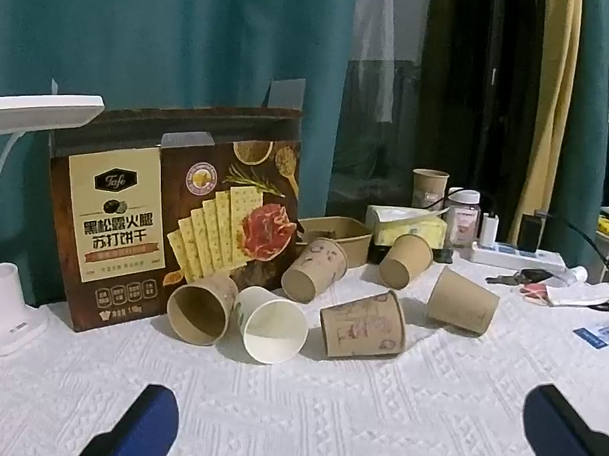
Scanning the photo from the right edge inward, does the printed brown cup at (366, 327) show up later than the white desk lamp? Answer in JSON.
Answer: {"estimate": "no"}
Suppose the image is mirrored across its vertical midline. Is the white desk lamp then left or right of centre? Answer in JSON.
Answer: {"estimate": "right"}
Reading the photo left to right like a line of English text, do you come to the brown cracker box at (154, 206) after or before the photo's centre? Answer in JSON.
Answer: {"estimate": "before"}
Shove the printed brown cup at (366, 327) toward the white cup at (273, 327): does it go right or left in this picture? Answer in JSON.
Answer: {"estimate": "left"}
